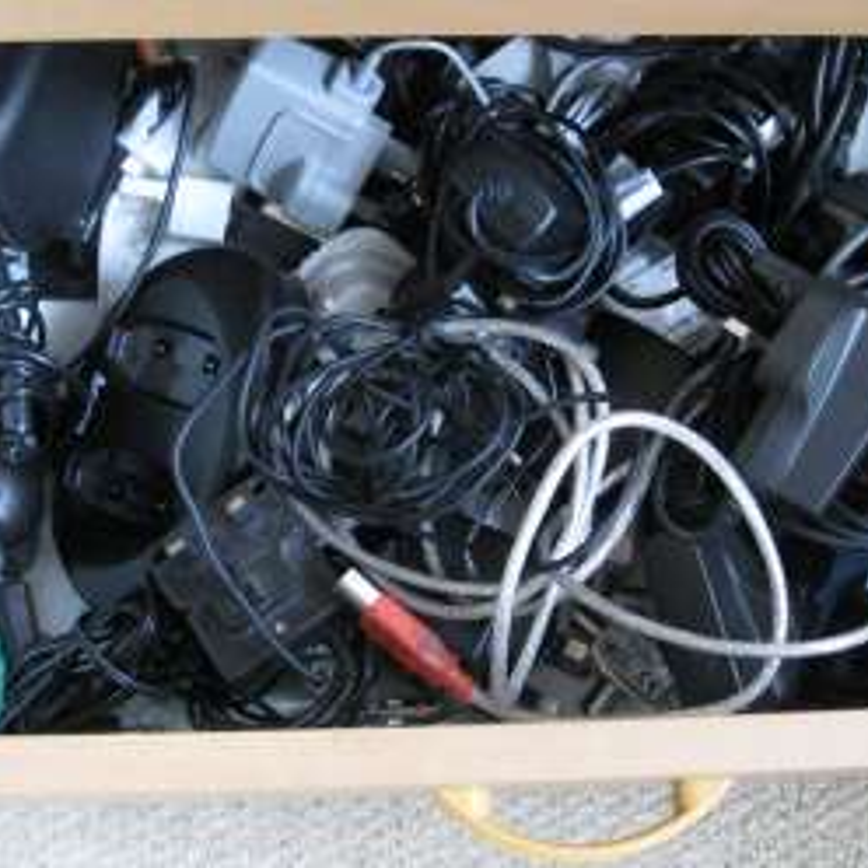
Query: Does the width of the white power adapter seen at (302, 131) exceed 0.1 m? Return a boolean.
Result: False
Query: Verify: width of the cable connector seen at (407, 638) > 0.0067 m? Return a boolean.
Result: True
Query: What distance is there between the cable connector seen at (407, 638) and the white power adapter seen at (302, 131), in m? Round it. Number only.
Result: 0.20
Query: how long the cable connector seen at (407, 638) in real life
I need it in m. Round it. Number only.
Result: 0.06
